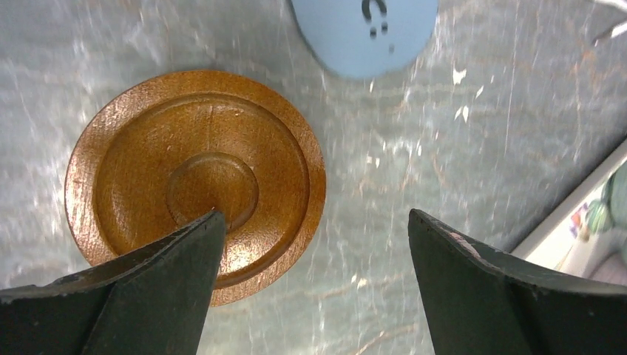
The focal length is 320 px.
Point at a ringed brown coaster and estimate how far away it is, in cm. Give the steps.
Pixel: (197, 146)
Opposite edges: (78, 141), (318, 221)
Size in the image = sqrt((318 - 78)**2 + (221 - 141)**2) = 253 px
Actual size ~ 11.0 cm
Distance from the camera = focal length * actual size / size in the image = 320 * 11.0 / 253 = 13.9 cm
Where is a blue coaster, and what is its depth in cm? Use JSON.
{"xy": [367, 36], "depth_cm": 16.3}
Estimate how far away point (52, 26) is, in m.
0.114
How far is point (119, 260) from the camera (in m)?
0.090
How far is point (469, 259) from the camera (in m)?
0.089
